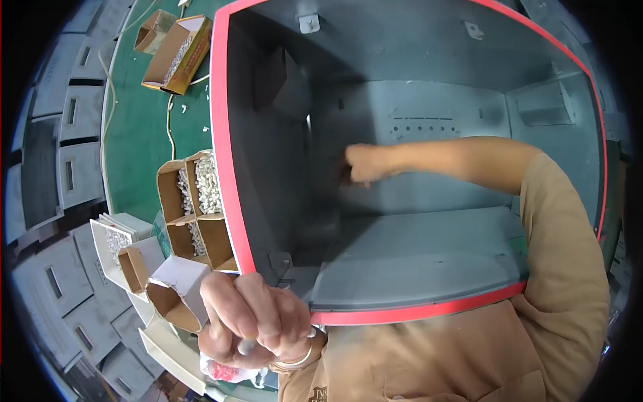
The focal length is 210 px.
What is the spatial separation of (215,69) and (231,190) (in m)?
0.10

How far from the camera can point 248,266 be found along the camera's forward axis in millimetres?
159

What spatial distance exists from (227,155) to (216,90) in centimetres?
5.5

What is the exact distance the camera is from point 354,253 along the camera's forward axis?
0.28 m

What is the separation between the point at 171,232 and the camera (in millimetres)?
419

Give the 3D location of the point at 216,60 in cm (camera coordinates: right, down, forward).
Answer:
(-8.5, -12.2, 11.5)

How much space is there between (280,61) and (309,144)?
9.63 inches

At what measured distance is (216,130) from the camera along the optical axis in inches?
5.18

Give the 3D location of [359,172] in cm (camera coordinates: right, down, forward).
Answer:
(5.1, -5.5, 27.7)

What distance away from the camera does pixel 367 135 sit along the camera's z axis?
40.0 centimetres

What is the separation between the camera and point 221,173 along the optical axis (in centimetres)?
14.0

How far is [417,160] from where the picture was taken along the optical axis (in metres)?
0.22

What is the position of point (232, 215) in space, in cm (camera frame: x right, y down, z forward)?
(-6.9, 0.2, 14.9)

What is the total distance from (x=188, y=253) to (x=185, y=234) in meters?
0.06

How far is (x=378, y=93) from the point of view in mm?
370

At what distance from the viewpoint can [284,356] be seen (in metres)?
0.14

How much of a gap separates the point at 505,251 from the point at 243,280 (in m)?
0.30
